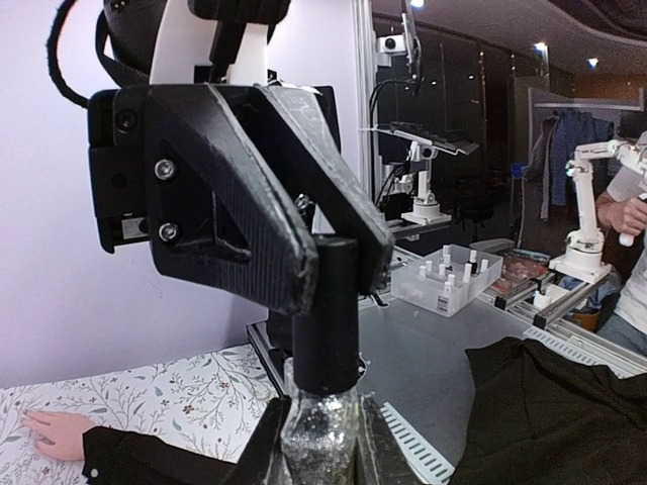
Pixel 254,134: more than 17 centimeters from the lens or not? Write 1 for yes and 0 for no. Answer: 0
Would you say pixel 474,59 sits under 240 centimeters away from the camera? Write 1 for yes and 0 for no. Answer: 0
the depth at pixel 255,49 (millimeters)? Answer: 128 millimeters
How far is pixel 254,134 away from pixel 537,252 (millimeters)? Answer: 1624 millimeters
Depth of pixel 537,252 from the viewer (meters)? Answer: 1.368 meters
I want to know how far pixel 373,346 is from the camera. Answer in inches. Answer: 24.0 inches
